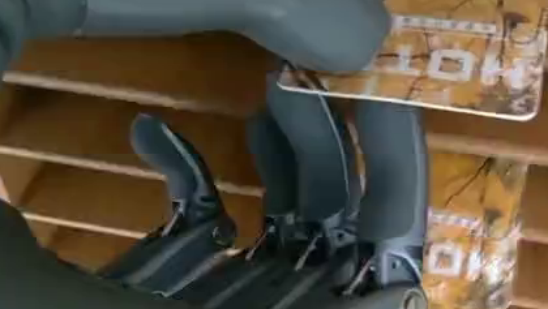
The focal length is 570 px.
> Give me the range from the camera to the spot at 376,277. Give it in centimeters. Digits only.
13
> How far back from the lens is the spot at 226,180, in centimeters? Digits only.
20
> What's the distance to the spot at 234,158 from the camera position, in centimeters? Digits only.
20
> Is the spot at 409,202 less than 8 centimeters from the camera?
no
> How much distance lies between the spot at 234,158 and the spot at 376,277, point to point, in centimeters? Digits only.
8
